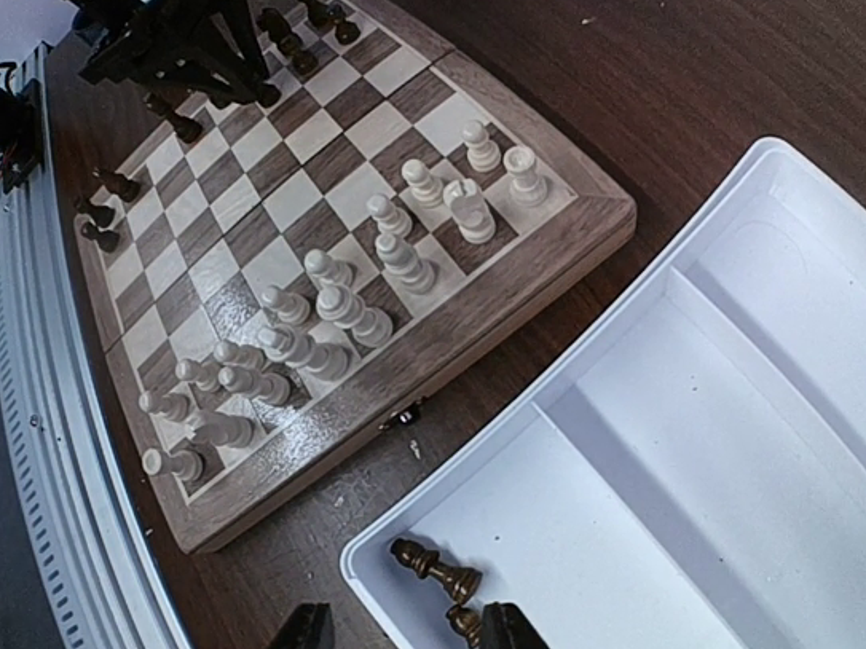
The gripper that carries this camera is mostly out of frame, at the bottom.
From the hand camera's perspective, the board at pixel 278,182 is offset from the gripper centerline by 5 cm up.
The dark brown pawn at pixel 461,581 sits 22 cm from the camera.
Relative to the end effector, the white two-compartment plastic tray at pixel 681,501 falls on the right.
Aligning the TCP with the board at pixel 278,182 requires a shift to the left.
Ignoring sideways offset, the white two-compartment plastic tray at pixel 681,501 is ahead of the fingertips along the tool axis by 10 cm.
Counting only the direction the gripper points, the board at pixel 278,182 is ahead of the jaw tips by 25 cm.
